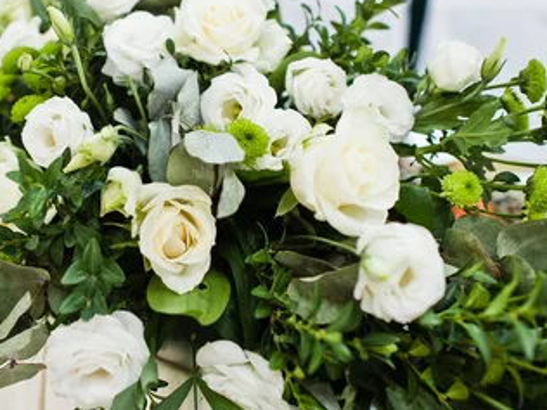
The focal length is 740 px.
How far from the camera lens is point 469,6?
1.99 meters

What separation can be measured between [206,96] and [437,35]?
1596 millimetres

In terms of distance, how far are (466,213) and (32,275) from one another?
365mm

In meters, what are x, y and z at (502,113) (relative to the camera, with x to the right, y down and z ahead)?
(0.19, -0.08, 0.65)

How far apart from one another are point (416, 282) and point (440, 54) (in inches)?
9.1

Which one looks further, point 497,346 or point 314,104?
point 314,104

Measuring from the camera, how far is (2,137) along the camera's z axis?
26.4 inches

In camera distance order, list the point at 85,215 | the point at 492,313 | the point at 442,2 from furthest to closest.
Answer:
the point at 442,2 > the point at 85,215 > the point at 492,313

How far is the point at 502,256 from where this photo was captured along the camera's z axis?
566 millimetres

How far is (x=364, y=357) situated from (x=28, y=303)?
24cm

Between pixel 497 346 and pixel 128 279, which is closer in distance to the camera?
pixel 497 346

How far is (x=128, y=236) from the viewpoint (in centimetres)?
57

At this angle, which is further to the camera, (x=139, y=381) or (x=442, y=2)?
(x=442, y=2)

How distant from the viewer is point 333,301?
52 cm

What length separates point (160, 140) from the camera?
0.55 metres

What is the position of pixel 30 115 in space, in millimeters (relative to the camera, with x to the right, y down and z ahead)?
(-185, -68, 542)

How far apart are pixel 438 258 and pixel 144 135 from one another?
9.4 inches

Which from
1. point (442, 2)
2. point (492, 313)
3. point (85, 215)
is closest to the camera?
point (492, 313)

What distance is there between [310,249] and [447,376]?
136mm

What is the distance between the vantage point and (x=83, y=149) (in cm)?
53

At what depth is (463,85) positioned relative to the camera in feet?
2.04

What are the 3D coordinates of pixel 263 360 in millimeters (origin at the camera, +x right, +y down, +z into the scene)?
(-8, 110, 532)

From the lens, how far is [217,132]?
521mm
